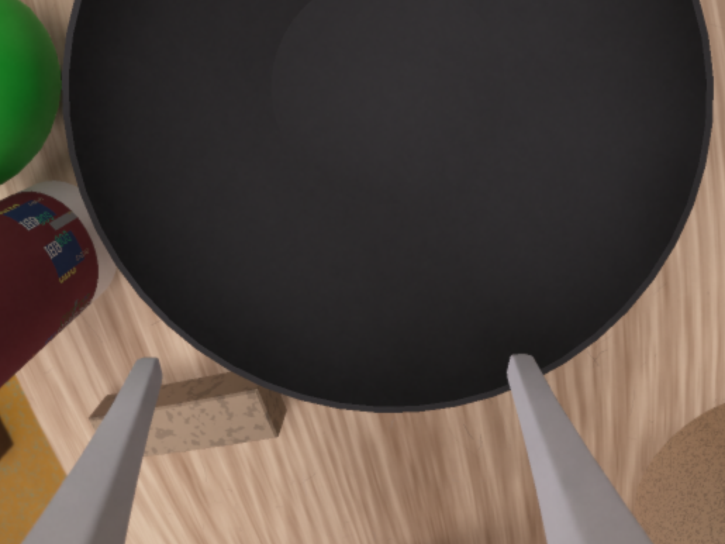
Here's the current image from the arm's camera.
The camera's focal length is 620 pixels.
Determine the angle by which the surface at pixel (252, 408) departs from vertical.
89°
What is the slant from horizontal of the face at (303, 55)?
0°
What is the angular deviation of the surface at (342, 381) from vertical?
12°
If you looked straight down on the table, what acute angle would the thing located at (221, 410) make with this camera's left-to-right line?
17°
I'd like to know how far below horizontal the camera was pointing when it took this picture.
68°
